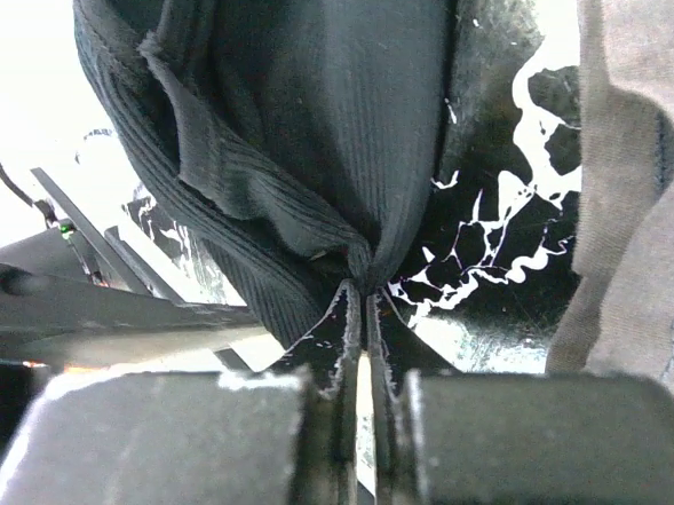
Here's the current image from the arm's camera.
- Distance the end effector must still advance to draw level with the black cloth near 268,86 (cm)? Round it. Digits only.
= 3
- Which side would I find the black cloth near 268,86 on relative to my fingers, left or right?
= left
